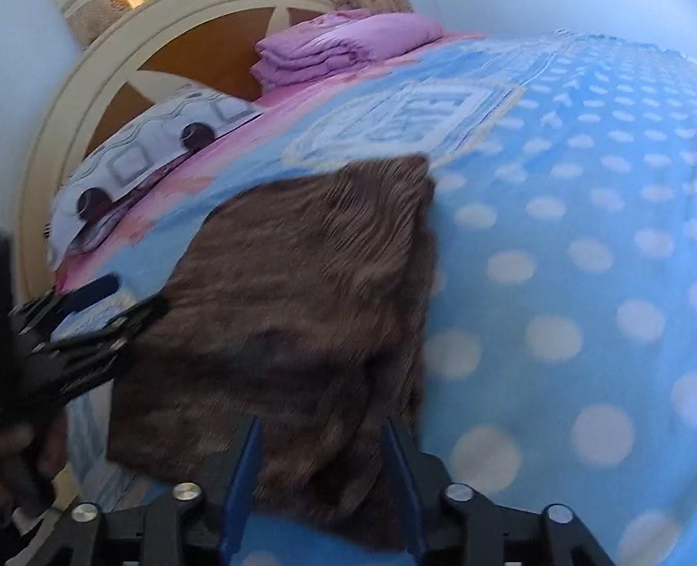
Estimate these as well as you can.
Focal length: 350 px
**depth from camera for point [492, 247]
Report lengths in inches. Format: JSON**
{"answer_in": 8.6}

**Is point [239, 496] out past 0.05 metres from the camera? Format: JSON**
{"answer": true}

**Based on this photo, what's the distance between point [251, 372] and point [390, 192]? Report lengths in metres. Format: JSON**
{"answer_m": 0.145}

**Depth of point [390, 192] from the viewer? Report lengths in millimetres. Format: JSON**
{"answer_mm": 230}

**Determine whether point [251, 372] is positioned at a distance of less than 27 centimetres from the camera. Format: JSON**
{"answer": true}

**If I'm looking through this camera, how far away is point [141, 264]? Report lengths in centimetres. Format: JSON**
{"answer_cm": 39.0}

